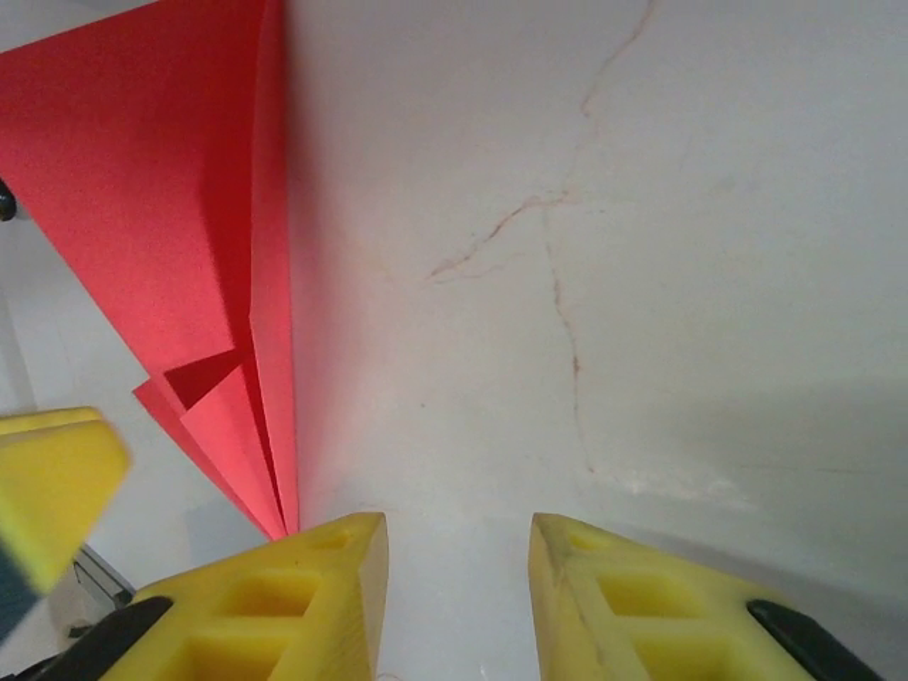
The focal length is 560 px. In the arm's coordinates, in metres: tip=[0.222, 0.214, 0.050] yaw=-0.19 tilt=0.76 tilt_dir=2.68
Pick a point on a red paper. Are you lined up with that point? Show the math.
Red paper: pixel (144, 119)
Going straight down, the gripper lands at: (582, 457)
Offset right in the picture ≈ -0.124 m
Offset up in the picture ≈ 0.075 m
Picture right, in the arm's axes = (cos(yaw), sin(yaw)) = (cos(-0.19), sin(-0.19)) = (0.982, -0.189)
Picture up, in the arm's axes = (-sin(yaw), cos(yaw)) = (0.189, 0.982)
Move = offset right × picture right + offset up × picture up = -0.124 × (0.982, -0.189) + 0.075 × (0.189, 0.982) = (-0.108, 0.097) m
New position = tip + move = (0.222, 0.214) + (-0.108, 0.097) = (0.114, 0.311) m
Distance to move = √((-0.108)² + 0.097²) = 0.145 m
Lined up (within 0.02 m)? 0.145 ≥ 0.02, so no
